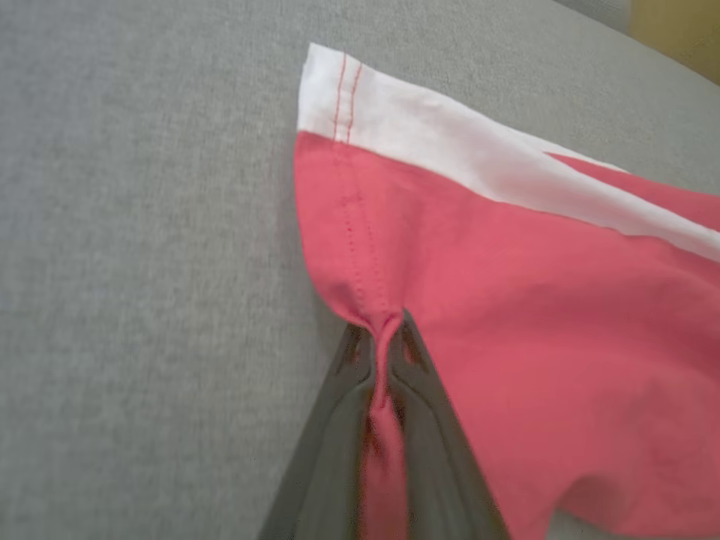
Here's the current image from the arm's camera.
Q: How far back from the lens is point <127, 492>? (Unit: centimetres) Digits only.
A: 9
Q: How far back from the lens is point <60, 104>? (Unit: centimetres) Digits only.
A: 12
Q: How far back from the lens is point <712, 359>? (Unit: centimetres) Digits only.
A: 14
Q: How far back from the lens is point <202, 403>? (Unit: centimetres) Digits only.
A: 10
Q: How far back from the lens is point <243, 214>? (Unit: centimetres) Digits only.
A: 12
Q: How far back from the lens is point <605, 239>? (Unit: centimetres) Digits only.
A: 15
